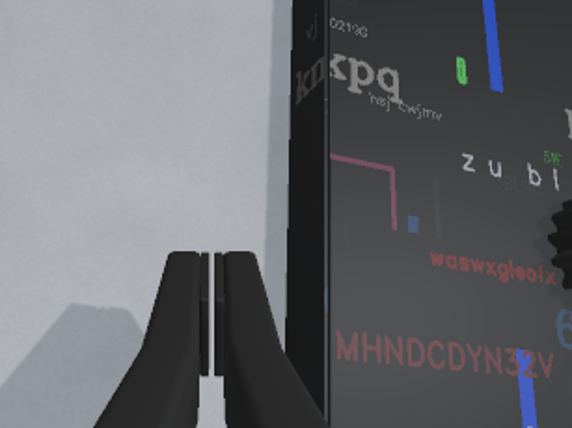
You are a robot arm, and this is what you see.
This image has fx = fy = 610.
depth to the spot at [341, 144] (metres) = 0.148
estimated 3D distance, the spot at [548, 164] to the book at [468, 324] (metres) = 0.057
distance camera to the book at [468, 324] (metres) = 0.149
the spot at [276, 25] z distance from camera (metres) = 0.176
depth at the spot at [535, 168] (metres) = 0.174
